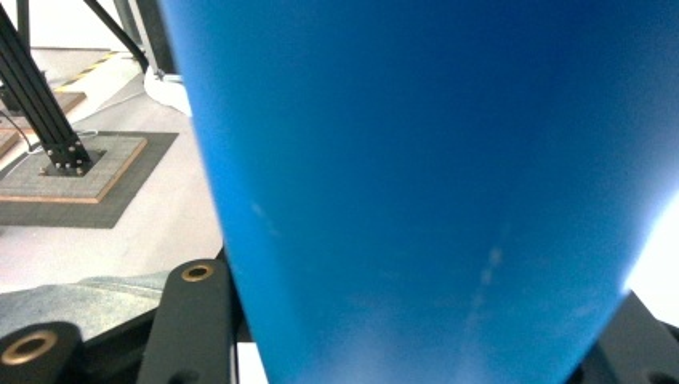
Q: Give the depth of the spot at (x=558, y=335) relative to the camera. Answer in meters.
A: approx. 0.061 meters
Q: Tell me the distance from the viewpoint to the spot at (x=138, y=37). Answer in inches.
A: approx. 69.8 inches
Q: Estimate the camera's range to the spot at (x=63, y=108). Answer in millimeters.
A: approx. 1615 millimeters
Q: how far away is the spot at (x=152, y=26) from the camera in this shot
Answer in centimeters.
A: approx. 157.0 centimeters
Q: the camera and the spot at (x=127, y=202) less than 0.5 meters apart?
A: no
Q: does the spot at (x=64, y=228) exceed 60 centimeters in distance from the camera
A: yes
